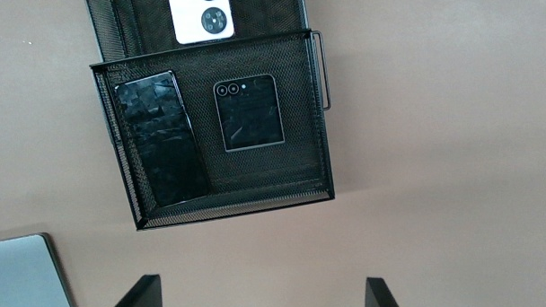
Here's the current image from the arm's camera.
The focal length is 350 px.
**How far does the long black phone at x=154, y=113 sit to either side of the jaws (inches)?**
5.7 in to the left.

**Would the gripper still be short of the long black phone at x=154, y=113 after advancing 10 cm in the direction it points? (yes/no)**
Yes.

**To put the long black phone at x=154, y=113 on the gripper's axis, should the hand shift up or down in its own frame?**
Up.

